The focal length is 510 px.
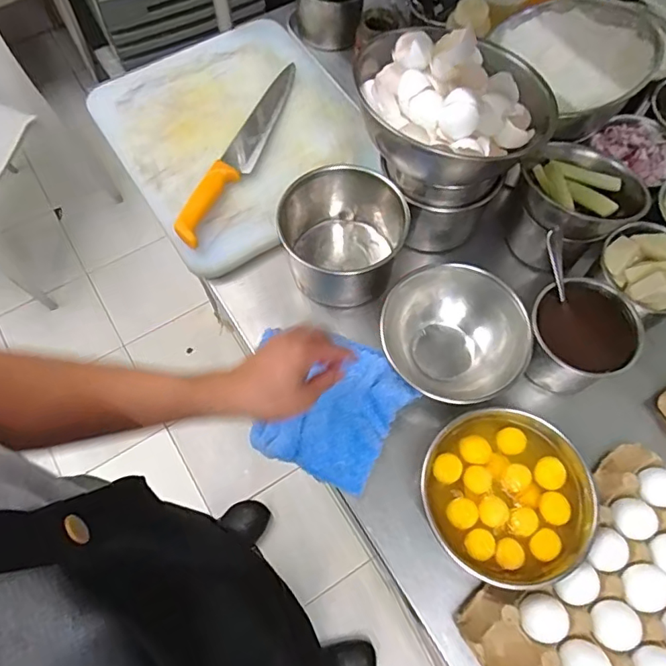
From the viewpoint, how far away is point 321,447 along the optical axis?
57.9cm

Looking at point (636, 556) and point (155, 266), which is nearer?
point (636, 556)

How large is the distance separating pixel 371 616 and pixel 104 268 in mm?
1300

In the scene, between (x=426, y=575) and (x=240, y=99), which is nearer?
(x=426, y=575)

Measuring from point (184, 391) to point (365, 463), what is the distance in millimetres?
241

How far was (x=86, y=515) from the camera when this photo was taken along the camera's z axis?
10.36 inches

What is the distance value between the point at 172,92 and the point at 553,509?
77.4cm

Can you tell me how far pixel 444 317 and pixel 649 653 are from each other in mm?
390

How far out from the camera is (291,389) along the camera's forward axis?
0.452 metres

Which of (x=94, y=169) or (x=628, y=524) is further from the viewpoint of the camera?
(x=94, y=169)

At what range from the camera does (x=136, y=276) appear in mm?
1698

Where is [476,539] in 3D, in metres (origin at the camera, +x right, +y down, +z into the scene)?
(0.143, 0.206, 0.508)

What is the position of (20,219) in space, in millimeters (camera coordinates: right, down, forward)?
(-1020, -371, 1665)

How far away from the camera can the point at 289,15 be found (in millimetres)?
900

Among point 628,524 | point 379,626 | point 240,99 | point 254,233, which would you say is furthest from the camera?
point 379,626

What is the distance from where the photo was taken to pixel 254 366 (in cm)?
45.2

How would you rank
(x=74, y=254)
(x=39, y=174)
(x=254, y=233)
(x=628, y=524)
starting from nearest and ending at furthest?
1. (x=628, y=524)
2. (x=254, y=233)
3. (x=74, y=254)
4. (x=39, y=174)

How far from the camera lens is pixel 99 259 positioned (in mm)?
1666

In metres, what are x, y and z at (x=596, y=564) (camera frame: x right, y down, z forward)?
(0.265, 0.233, 0.513)

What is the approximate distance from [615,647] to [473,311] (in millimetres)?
361

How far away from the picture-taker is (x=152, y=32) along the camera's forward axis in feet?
5.406

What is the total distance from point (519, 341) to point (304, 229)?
0.318 m

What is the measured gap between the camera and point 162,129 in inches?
30.02
